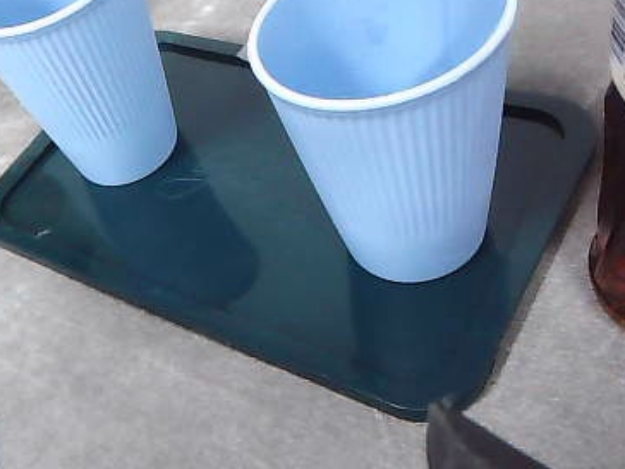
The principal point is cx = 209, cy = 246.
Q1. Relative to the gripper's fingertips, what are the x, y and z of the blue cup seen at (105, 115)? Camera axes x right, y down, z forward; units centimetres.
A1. (-4.8, -8.8, 22.4)

